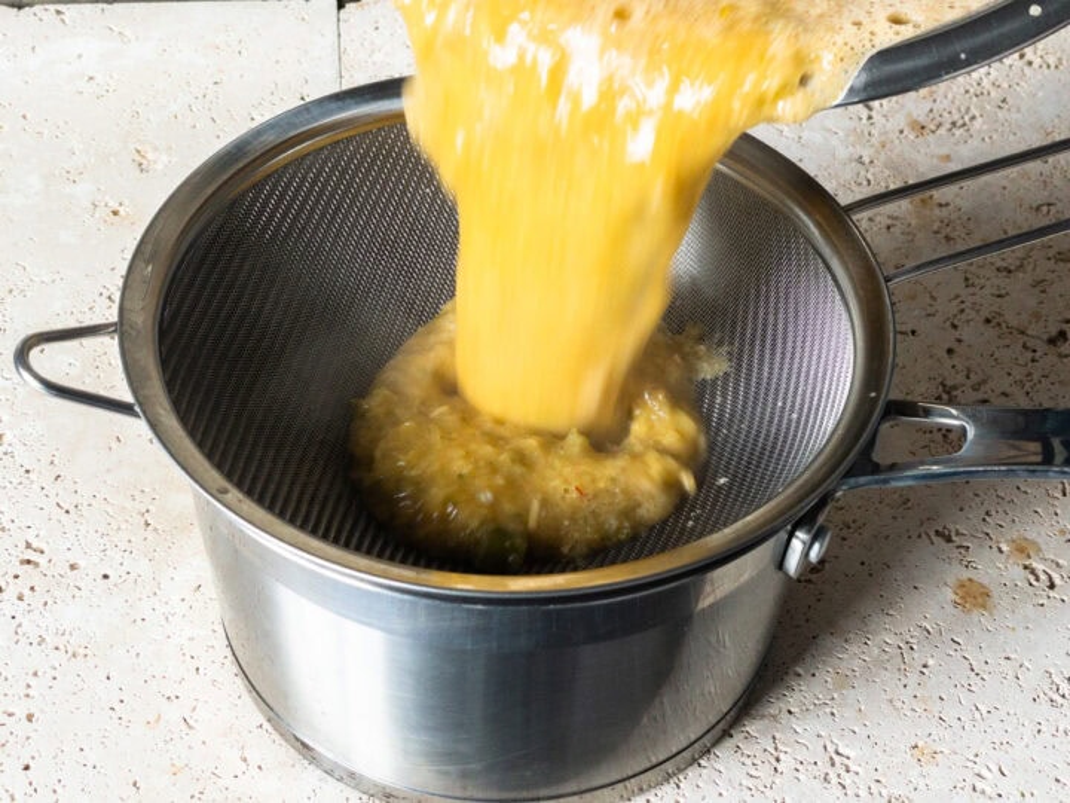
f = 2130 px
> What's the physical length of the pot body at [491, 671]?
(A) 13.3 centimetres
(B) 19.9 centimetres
(A) 13.3 centimetres
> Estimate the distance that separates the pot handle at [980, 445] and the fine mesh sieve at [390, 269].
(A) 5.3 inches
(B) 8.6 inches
(B) 8.6 inches
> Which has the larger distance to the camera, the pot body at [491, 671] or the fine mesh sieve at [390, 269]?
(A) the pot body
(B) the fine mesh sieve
(B) the fine mesh sieve
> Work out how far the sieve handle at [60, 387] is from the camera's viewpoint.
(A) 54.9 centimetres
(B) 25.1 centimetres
(A) 54.9 centimetres
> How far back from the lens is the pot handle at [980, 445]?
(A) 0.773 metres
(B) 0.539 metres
(B) 0.539 metres
